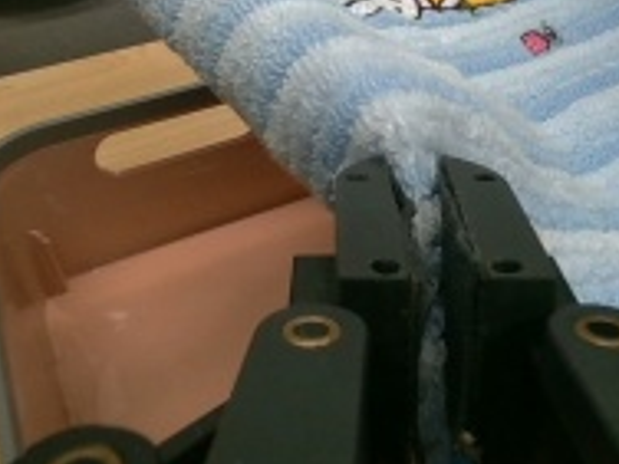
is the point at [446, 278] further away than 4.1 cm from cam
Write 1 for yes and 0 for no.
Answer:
1
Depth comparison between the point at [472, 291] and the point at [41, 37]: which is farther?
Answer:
point at [41, 37]
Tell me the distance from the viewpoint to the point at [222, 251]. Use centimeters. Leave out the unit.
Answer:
38.1
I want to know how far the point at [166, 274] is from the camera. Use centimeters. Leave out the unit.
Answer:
37.1
